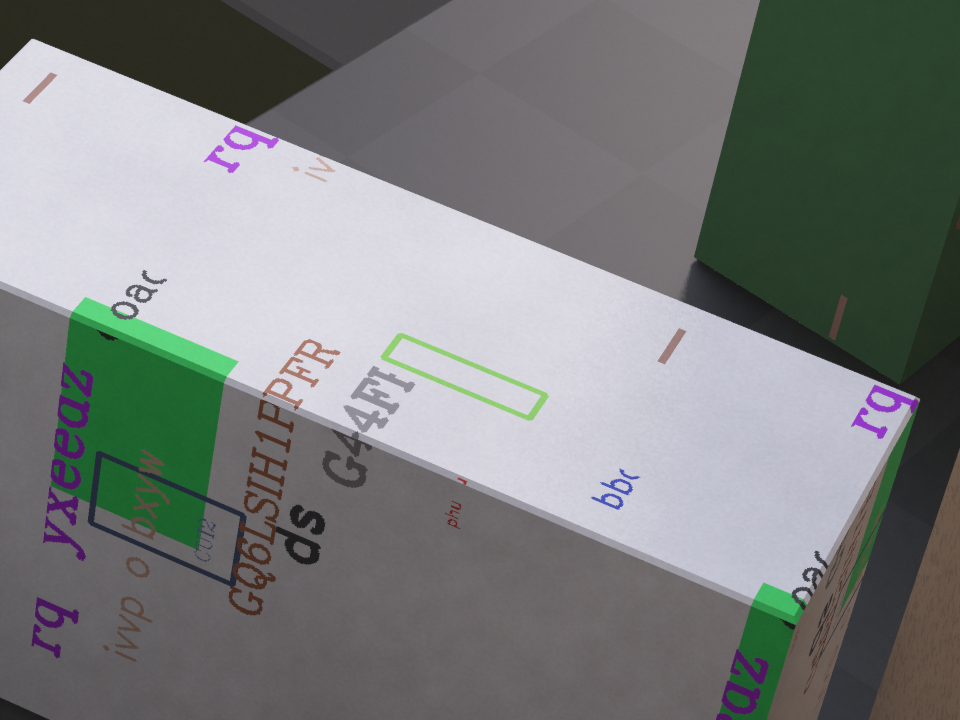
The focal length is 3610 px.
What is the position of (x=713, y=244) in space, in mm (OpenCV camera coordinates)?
(49, -24, 756)

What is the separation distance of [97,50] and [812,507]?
1.592 meters

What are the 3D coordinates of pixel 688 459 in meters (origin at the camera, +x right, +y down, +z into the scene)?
(0.033, 0.016, 0.573)

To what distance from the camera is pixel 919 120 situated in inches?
27.80

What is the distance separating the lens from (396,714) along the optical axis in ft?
1.960

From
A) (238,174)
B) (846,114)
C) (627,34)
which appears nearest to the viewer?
(238,174)

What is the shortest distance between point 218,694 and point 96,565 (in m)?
0.031

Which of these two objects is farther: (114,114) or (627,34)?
(627,34)

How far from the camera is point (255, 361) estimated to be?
0.574m

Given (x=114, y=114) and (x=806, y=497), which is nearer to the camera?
(x=806, y=497)

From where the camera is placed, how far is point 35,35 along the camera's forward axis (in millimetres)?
2153

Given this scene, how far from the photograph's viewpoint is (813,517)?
56.8cm

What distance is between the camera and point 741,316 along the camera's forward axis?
0.750 metres

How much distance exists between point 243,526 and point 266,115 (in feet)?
0.673

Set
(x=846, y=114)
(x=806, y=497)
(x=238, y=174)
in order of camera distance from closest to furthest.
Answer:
1. (x=806, y=497)
2. (x=238, y=174)
3. (x=846, y=114)

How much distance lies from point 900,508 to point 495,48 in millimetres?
158

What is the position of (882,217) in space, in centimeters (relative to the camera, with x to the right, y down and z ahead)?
(8.1, -2.9, 72.3)

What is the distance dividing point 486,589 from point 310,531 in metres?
0.031

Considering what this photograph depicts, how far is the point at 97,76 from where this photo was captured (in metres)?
0.623

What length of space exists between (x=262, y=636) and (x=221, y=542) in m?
0.019

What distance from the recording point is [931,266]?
2.365 ft

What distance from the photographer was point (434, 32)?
80.8cm

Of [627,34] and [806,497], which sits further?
[627,34]
